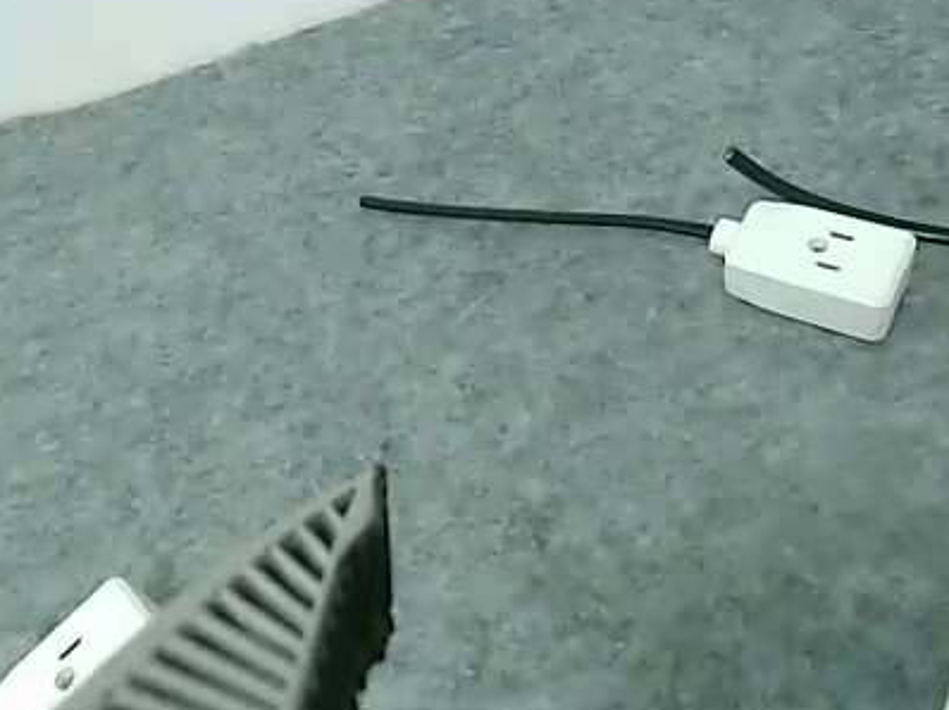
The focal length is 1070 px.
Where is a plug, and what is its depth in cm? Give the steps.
Position in the image: (811, 265)
Opposite edges: (709, 241), (901, 289)
Size in pixels = √((901 − 709)² + (289 − 241)²) = 198 px
Real size ≈ 5.7 cm
Distance from the camera = focal length × real size ÷ size in pixels = 1070 × 5.7 ÷ 198 = 30.8 cm
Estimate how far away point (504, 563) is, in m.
0.288
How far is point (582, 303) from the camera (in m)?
0.342
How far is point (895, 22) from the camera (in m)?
0.402
